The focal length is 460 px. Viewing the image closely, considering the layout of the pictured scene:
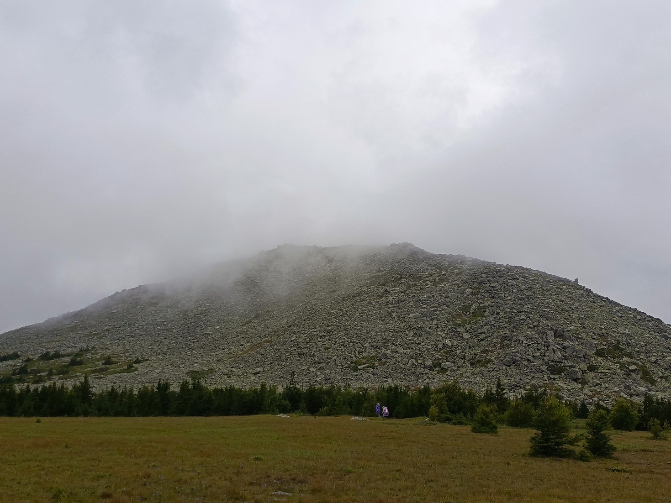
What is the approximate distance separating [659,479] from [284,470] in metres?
22.0

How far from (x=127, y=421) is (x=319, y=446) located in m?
40.0

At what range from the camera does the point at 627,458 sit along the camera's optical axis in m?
34.8

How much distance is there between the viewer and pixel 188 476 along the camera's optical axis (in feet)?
77.1

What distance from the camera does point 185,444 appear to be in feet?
118

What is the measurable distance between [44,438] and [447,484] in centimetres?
3549

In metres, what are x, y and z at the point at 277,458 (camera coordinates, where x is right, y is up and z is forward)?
(-3.91, -13.95, 29.88)

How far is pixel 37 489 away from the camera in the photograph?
20.0 m

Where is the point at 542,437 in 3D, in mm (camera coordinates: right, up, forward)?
(15696, -14377, 35052)

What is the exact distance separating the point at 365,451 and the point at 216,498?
16686 millimetres

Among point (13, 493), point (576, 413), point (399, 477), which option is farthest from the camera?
point (576, 413)

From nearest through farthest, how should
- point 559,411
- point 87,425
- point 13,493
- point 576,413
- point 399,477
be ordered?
1. point 13,493
2. point 399,477
3. point 559,411
4. point 87,425
5. point 576,413

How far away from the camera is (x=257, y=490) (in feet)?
69.4

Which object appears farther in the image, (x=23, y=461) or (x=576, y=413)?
(x=576, y=413)

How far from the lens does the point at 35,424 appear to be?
5696cm

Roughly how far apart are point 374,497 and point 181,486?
30.1 feet

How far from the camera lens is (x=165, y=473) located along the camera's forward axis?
2412 cm

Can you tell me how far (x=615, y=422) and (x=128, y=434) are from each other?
2347 inches

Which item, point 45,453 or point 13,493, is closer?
point 13,493

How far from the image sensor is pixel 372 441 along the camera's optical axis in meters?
39.6

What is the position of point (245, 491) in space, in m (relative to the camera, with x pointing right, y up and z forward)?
(-4.21, -11.31, 20.87)

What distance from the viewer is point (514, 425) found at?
199 ft
